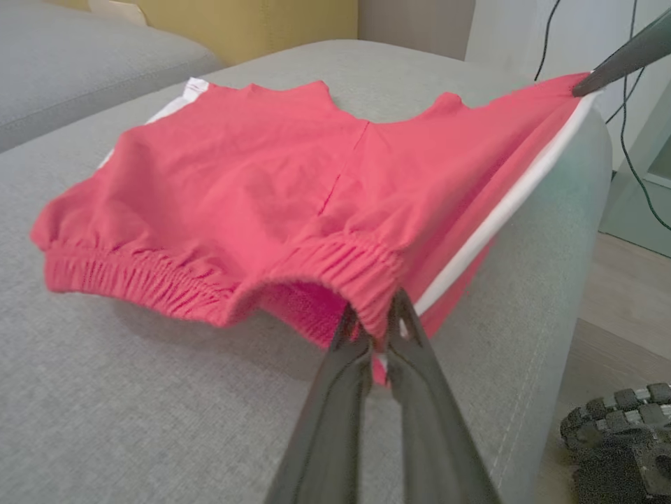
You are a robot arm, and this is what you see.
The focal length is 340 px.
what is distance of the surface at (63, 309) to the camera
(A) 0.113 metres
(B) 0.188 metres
B
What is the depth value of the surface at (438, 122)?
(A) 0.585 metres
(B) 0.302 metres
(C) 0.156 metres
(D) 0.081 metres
B
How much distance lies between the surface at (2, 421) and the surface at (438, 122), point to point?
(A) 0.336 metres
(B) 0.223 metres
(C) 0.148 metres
A
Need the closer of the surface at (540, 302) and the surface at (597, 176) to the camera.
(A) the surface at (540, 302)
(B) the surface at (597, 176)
A
